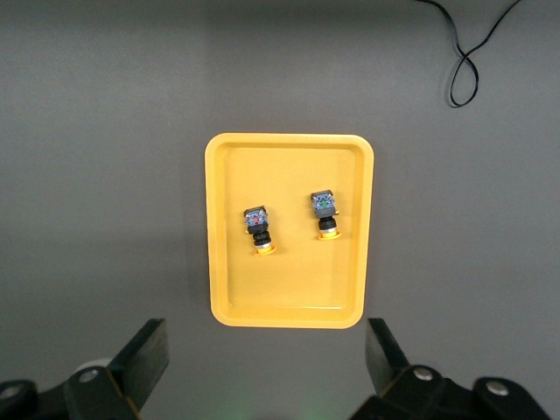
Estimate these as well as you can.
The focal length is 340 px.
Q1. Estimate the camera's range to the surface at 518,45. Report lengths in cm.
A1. The surface at 518,45 appears at a camera distance of 51.1 centimeters.

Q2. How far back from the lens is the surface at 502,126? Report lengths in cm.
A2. The surface at 502,126 lies at roughly 53.7 centimeters from the camera.

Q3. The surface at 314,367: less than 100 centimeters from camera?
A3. yes

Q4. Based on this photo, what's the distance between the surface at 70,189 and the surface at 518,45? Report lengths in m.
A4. The real-world distance between the surface at 70,189 and the surface at 518,45 is approximately 0.761 meters.

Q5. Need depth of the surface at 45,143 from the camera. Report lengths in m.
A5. From the lens, the surface at 45,143 is about 0.565 meters away.

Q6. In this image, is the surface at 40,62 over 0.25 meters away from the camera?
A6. yes

